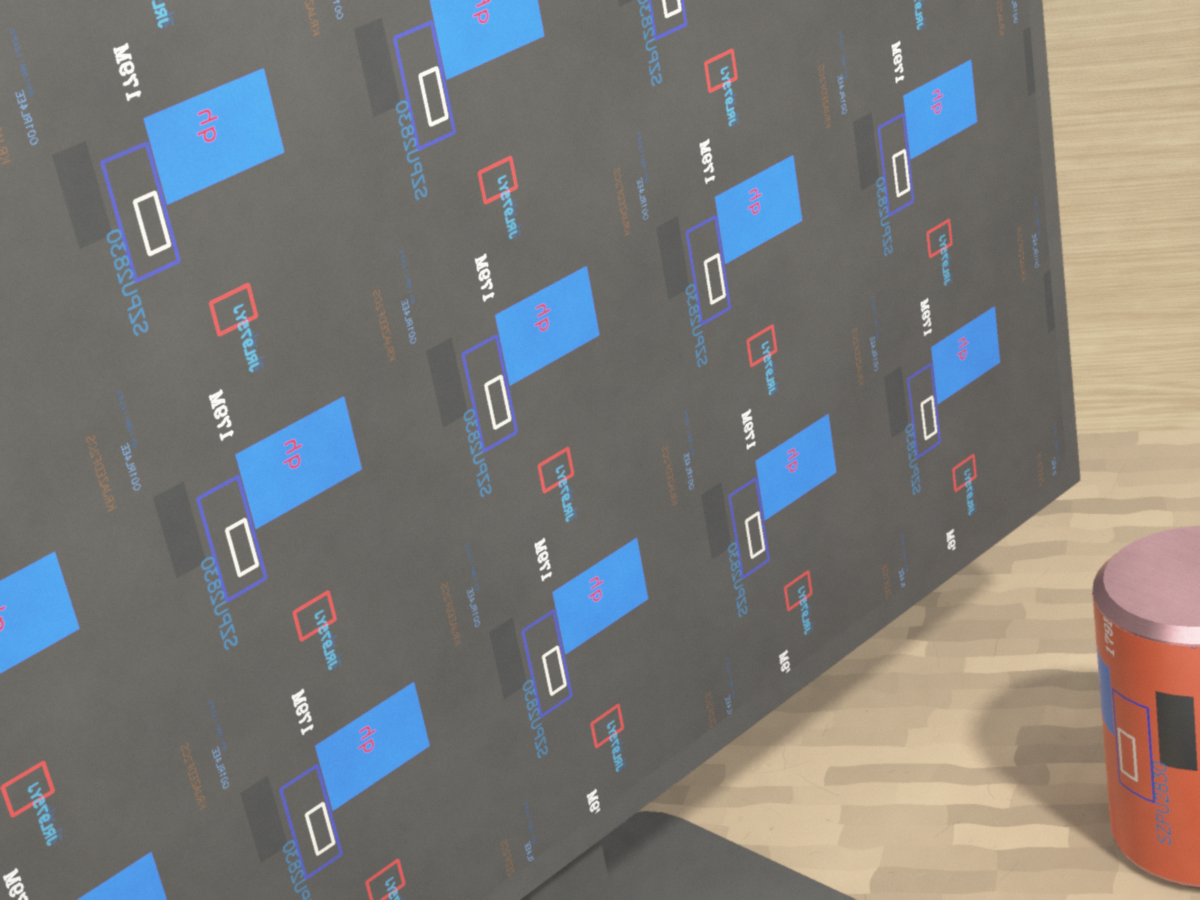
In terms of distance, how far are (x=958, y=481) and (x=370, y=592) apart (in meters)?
0.277

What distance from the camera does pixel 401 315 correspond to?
62.5 cm

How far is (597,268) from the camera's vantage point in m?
0.675

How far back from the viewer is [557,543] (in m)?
0.689

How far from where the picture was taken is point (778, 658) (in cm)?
77.9

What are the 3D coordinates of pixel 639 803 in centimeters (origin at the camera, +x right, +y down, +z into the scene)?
(1.3, 11.8, 74.5)

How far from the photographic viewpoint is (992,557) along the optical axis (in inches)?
39.80

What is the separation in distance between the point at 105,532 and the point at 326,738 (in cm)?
10.4

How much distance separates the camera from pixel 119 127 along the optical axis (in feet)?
1.800

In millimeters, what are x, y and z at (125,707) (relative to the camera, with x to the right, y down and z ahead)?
(-125, 68, 589)

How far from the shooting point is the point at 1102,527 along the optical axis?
1.018 m

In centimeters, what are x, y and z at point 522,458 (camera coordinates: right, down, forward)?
(-2.3, 0.3, 67.0)

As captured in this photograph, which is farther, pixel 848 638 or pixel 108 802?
pixel 848 638

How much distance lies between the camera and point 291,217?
1.939 ft

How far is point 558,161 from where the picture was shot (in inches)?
25.73

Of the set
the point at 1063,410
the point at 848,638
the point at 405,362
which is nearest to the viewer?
the point at 405,362

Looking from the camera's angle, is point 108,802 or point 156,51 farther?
point 108,802

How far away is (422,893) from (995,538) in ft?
0.946

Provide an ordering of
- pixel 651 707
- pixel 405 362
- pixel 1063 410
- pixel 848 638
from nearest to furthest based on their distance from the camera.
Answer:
pixel 405 362
pixel 651 707
pixel 848 638
pixel 1063 410

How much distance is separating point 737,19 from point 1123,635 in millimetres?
245

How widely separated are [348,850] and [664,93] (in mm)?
245

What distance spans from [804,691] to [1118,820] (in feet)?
0.568

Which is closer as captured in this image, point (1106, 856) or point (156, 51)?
point (156, 51)
